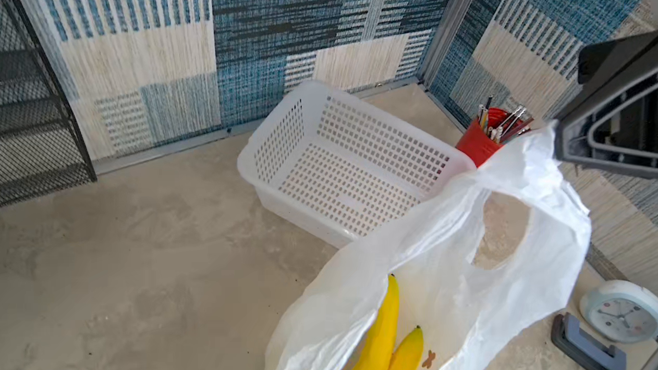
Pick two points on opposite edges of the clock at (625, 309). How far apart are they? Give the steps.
Physical size ≈ 10.3 cm
Edges: (603, 334), (645, 289)
Apparent size = sqrt((645 - 603)^2 + (334 - 289)^2) = 62 px
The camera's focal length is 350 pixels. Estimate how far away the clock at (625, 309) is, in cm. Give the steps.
Distance = focal length * physical size / apparent size = 350 * 10.3 / 62 = 58.1 cm
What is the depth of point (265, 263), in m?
0.561
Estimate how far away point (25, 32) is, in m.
0.417
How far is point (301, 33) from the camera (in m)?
0.649
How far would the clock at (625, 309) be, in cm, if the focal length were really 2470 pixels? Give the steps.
Distance = focal length * physical size / apparent size = 2470 * 10.3 / 62 = 410.3 cm
